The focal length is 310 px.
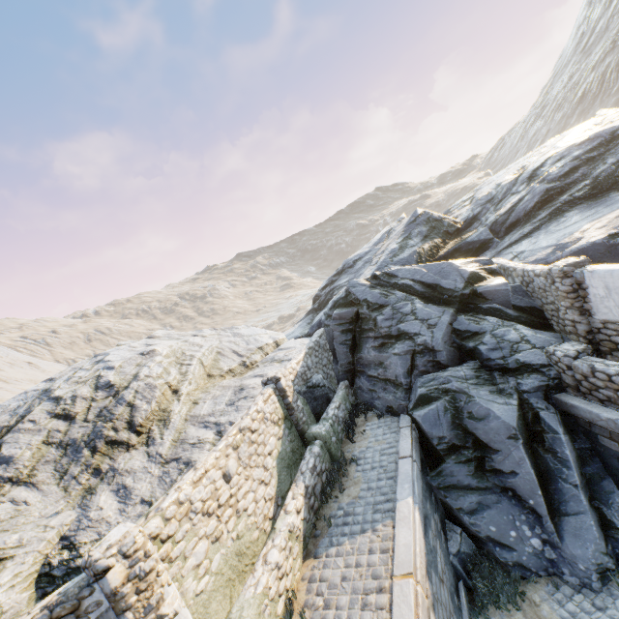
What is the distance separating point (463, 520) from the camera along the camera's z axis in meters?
8.48

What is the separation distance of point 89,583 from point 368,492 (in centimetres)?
588

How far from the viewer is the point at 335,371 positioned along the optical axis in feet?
48.8

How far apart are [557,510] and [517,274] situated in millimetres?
7040

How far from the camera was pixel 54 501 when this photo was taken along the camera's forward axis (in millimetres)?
9109

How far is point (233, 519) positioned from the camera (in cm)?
662

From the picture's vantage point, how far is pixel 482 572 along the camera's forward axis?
8156mm

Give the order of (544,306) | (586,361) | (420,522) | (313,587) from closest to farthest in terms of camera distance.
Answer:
(313,587) → (420,522) → (586,361) → (544,306)

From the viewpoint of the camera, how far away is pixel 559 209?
14.5 metres

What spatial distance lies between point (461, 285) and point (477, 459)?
565 cm

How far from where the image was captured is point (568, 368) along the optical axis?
785cm

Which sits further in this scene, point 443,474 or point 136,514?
point 443,474

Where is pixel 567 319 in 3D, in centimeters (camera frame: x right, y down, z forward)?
(694, 27, 834)

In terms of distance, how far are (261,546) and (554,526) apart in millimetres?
7091

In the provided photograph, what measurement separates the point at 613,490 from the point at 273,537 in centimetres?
820

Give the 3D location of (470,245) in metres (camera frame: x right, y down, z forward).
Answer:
(8.44, -3.37, 16.22)

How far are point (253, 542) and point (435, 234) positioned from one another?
16.9m

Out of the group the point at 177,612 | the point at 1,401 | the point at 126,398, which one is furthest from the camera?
the point at 1,401

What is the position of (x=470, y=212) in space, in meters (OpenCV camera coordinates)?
(10.21, -6.16, 19.62)

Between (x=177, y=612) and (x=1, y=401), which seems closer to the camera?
(x=177, y=612)

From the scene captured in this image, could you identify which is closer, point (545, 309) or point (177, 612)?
point (177, 612)

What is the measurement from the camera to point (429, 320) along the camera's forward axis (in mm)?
10453

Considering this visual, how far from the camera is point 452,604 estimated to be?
6.77m
